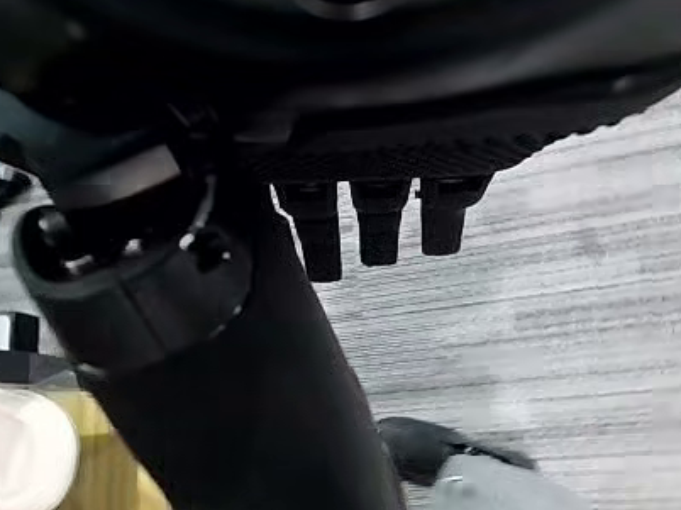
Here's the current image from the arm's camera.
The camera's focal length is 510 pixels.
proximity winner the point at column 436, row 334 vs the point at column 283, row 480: point at column 283, row 480
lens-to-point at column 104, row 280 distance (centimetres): 5.8
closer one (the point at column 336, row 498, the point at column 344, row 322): point at column 336, row 498
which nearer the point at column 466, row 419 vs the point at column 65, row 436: point at column 65, row 436
